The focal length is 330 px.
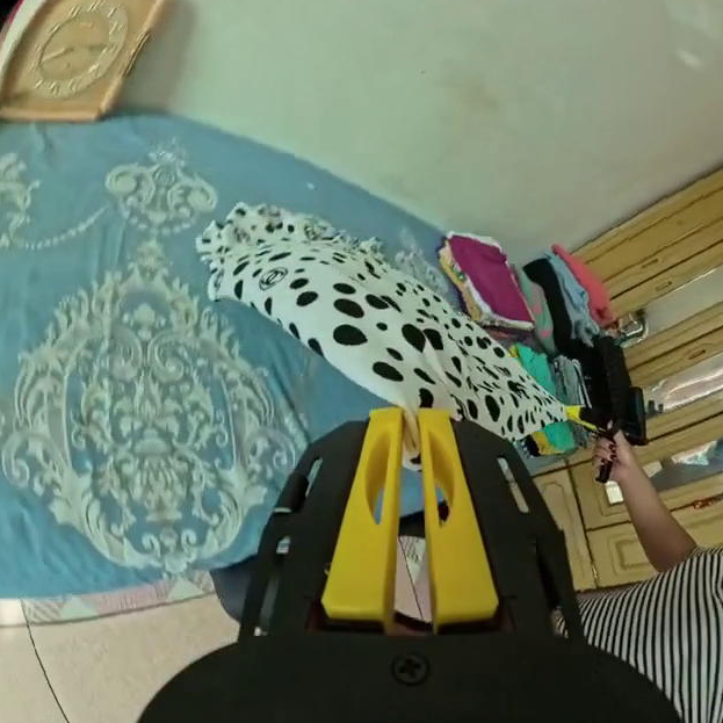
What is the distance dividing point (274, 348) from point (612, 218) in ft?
8.006

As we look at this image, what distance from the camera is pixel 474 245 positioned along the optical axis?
1.523m

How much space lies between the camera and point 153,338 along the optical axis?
0.582m

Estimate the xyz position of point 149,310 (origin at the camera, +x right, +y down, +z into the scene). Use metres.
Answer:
(-0.434, -0.118, 0.602)

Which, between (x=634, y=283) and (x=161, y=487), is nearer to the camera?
(x=161, y=487)

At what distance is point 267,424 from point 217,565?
0.941 feet

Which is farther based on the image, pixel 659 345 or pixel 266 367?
pixel 659 345

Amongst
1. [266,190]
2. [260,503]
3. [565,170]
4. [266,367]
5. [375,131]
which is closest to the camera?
[260,503]

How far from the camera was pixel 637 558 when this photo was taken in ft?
4.680

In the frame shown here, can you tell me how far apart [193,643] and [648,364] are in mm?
2773

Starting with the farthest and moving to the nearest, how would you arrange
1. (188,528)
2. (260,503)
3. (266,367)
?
(266,367) → (260,503) → (188,528)

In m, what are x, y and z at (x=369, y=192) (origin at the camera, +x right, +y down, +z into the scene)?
(0.018, -0.808, 1.474)

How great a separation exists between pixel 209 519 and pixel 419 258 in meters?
1.296

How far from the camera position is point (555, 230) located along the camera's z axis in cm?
189.7

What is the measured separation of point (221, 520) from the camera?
1.589 feet

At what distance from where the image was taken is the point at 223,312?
0.708m

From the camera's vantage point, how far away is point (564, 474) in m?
1.995

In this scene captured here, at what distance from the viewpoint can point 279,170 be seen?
108.5 centimetres

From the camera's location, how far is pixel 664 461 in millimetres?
1464

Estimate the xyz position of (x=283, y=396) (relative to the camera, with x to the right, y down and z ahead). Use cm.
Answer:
(-16.8, 7.1, 69.6)

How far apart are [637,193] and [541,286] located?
1085 mm

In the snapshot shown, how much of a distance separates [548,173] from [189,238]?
5.674 feet

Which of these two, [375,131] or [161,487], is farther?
[375,131]
